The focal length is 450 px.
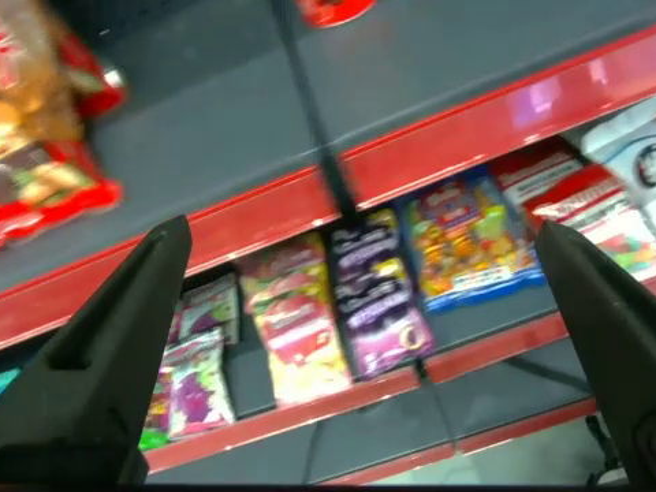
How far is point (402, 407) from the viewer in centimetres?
95.6

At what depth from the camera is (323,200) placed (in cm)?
29.8

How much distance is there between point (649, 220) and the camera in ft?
1.948

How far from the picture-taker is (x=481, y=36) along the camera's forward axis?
0.971 feet

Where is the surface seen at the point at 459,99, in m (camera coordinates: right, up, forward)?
(0.080, 0.089, 0.272)

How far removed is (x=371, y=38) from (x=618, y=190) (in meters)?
0.451

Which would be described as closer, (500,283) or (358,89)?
(358,89)

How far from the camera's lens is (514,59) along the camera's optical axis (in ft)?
0.892

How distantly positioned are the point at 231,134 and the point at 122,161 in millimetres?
97

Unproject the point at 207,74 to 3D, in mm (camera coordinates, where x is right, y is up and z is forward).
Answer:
(-104, 147, 388)

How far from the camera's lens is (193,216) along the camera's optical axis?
297 millimetres

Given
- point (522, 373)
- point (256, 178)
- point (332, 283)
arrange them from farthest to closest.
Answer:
1. point (522, 373)
2. point (332, 283)
3. point (256, 178)

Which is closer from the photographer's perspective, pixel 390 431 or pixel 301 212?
pixel 301 212

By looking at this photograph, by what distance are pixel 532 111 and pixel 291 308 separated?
464 millimetres

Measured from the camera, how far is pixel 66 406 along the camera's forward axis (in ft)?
0.227

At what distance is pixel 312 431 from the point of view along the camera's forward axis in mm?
978

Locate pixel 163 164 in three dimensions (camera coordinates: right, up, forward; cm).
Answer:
(-12.2, 6.0, 33.6)

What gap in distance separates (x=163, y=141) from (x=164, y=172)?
0.127ft

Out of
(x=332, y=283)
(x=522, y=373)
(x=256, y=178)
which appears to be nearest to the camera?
(x=256, y=178)

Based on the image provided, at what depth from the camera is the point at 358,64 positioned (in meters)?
0.323

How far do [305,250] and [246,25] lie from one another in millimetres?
387

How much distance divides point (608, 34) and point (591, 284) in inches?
9.17
